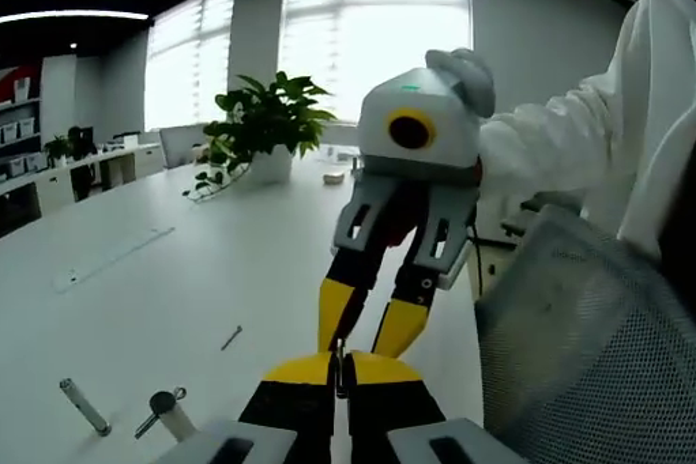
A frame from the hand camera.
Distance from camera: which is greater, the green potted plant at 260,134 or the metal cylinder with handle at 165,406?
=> The green potted plant
